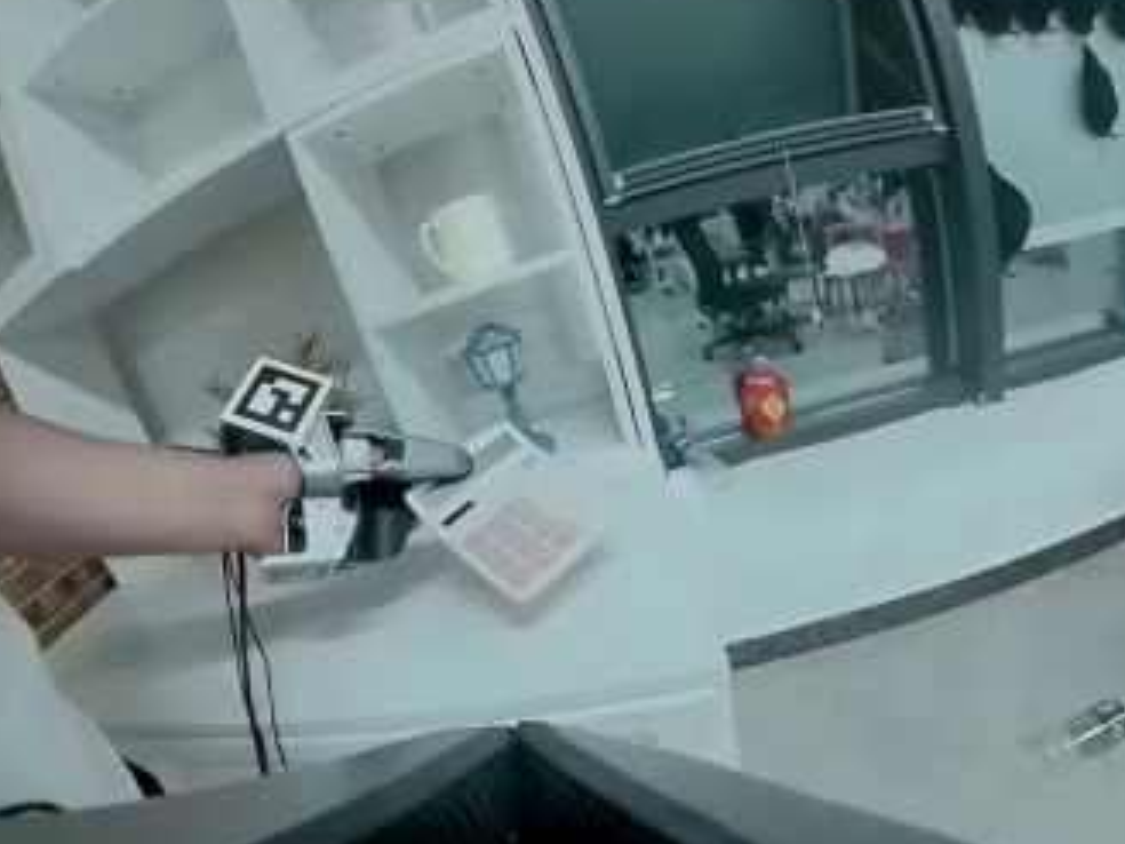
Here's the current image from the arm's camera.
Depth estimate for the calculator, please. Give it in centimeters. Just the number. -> 40.2
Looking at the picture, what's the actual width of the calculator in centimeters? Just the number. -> 11.2
